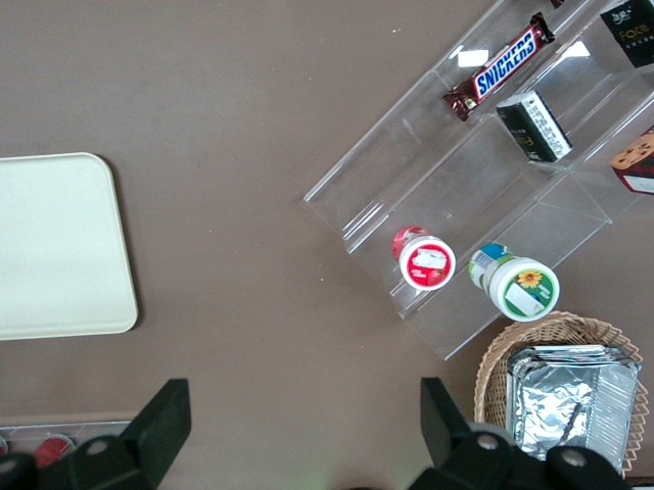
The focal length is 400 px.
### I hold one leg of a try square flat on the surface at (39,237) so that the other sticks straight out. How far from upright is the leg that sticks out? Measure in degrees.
0 deg

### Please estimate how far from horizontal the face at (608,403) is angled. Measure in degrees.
39 deg

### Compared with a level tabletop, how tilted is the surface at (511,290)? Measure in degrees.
11 deg

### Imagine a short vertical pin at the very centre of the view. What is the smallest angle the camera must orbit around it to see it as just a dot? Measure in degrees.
13 deg

